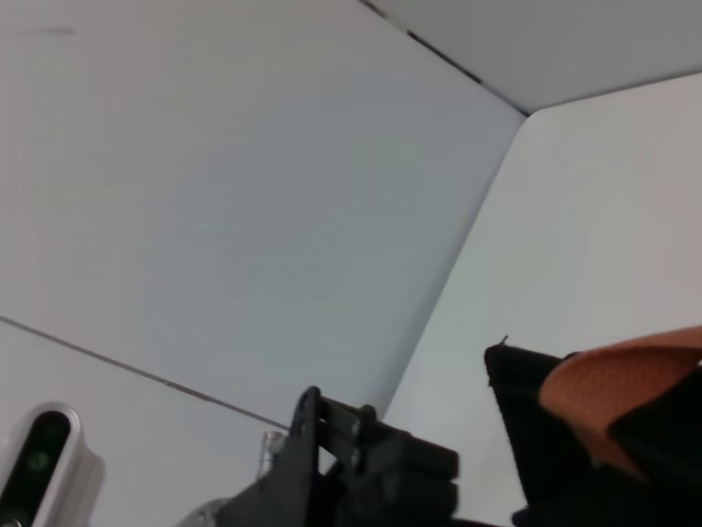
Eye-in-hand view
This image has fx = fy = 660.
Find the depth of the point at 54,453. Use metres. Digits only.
0.271
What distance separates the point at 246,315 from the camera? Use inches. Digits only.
24.1
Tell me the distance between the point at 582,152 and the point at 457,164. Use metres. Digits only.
0.145
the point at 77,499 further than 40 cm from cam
no
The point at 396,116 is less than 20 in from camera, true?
no
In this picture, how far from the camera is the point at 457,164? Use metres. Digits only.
0.683
